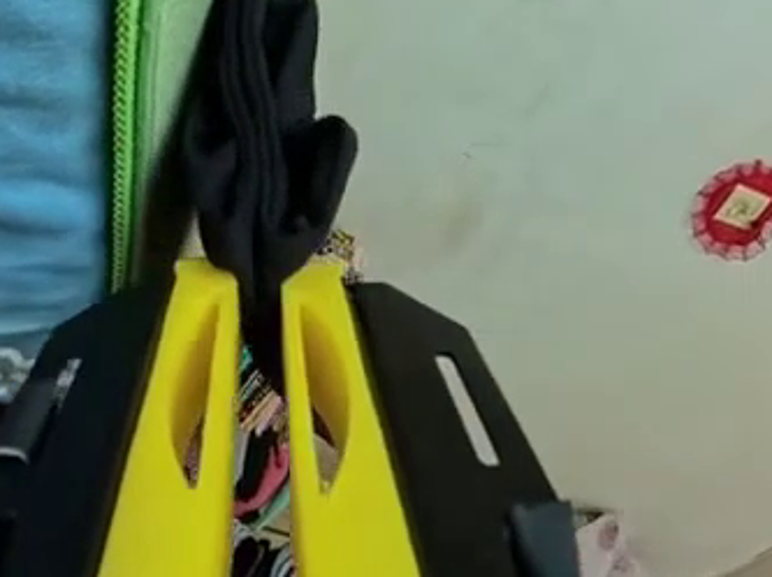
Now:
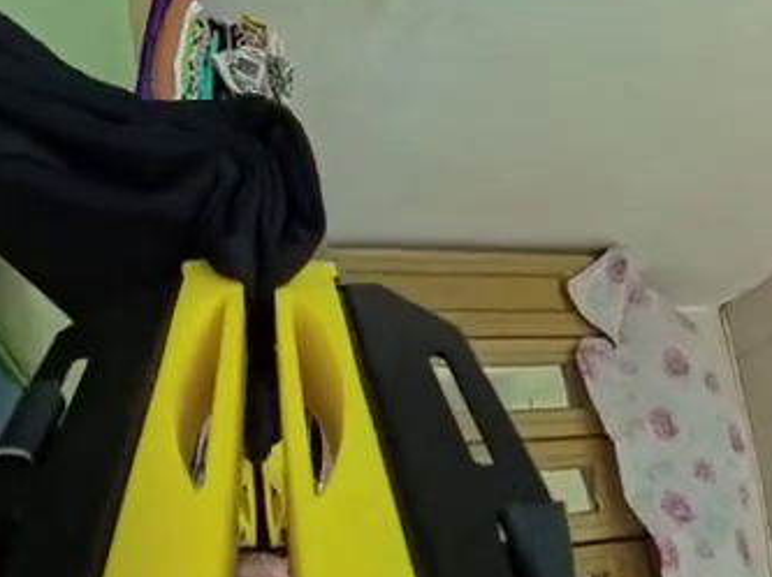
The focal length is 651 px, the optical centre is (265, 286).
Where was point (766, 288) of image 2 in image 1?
[746, 573]
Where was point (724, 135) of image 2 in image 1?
[742, 426]
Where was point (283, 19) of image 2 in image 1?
[370, 232]
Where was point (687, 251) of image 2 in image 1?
[679, 526]
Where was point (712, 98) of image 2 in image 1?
[739, 390]
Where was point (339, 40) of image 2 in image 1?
[412, 264]
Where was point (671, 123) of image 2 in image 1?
[695, 407]
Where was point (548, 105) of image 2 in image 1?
[586, 368]
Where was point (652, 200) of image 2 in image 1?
[659, 473]
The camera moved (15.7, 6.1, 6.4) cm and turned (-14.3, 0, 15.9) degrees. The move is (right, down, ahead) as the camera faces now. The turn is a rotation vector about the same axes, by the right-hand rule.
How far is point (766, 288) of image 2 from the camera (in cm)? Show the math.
In image 1: (746, 573)
Lens distortion: too large to triangulate
Estimated depth ≈ 311.4 cm
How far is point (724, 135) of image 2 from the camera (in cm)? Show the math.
In image 1: (742, 426)
Lens distortion: too large to triangulate
Estimated depth ≈ 230.7 cm
